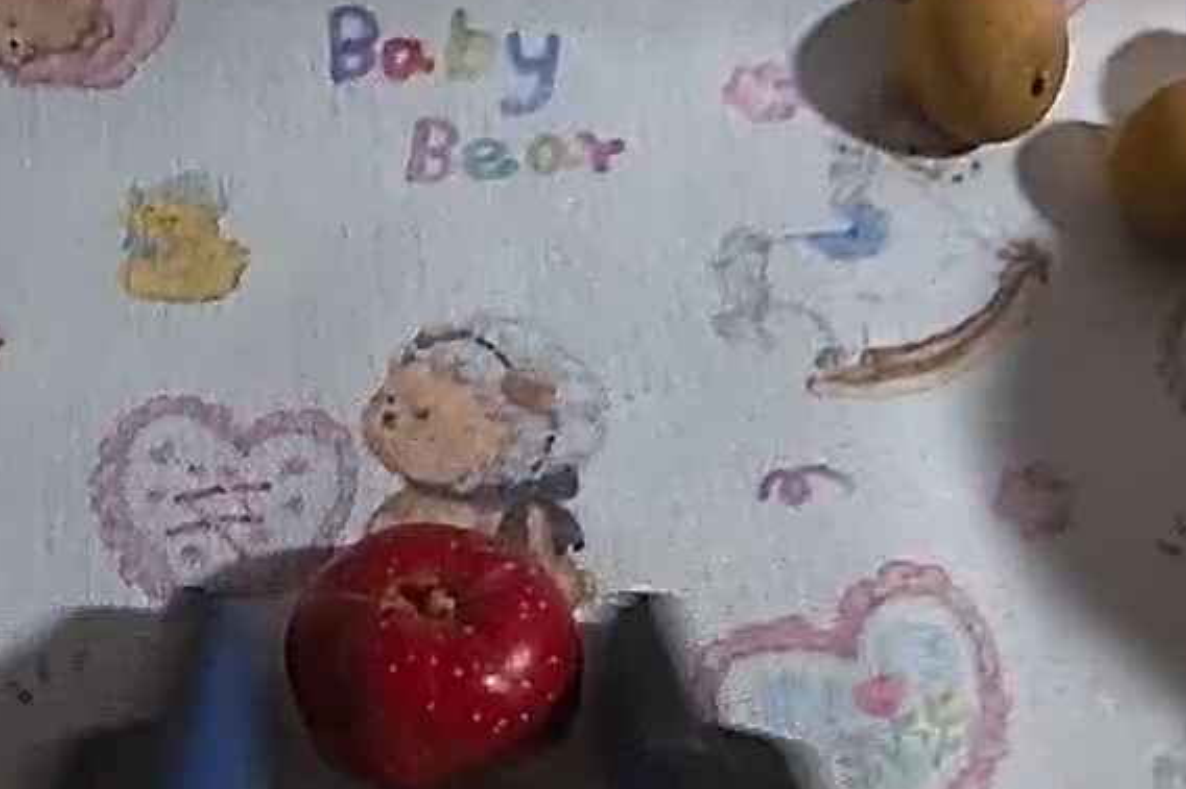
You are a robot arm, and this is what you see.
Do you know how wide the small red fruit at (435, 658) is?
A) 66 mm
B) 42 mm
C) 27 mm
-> C
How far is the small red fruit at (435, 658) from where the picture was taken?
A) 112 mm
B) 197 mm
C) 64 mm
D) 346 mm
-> A
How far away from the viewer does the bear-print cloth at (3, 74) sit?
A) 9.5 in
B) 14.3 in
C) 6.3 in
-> C
